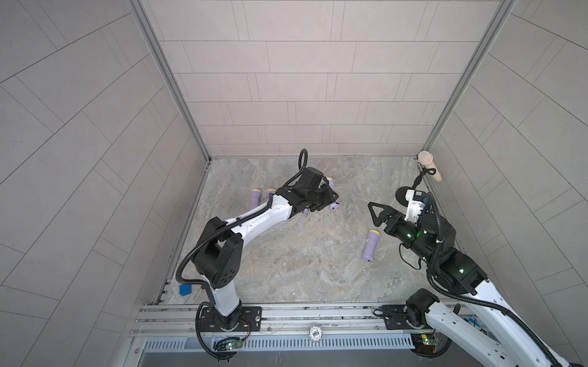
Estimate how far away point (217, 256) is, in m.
0.45
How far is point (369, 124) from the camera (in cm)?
110.6
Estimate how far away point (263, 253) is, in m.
0.88
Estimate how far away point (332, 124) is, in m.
1.10
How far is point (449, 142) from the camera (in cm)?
102.8
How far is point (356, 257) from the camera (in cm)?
87.3
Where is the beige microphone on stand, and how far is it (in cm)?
(425, 157), 82.3 cm
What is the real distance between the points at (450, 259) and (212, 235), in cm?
52.6
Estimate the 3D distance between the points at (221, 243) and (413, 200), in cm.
71.9
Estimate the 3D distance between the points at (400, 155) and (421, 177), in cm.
32.6
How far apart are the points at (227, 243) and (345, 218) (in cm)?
62.8
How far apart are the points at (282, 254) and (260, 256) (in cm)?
8.4
